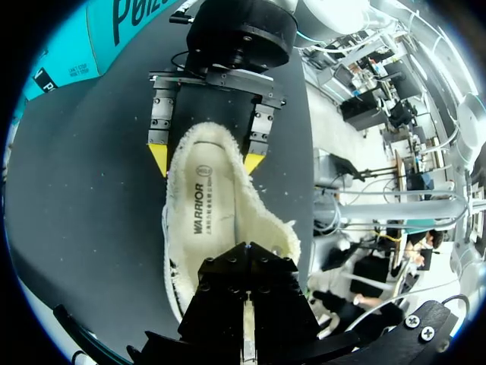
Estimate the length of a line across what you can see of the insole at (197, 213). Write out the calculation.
Physical span ≈ 5.9 cm
Edge pixels: (176, 214), (234, 212)
Apparent span = √((234 − 176)² + (214 − 212)²) = 58 px
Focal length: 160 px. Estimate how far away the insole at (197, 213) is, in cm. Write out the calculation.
Depth = focal length × physical span / apparent span = 160 × 5.9 / 58 = 16.3 cm
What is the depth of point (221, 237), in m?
0.157
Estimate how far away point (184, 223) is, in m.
0.145
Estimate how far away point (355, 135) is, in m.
1.936
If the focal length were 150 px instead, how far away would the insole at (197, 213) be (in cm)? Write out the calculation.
Depth = focal length × physical span / apparent span = 150 × 5.9 / 58 = 15.3 cm
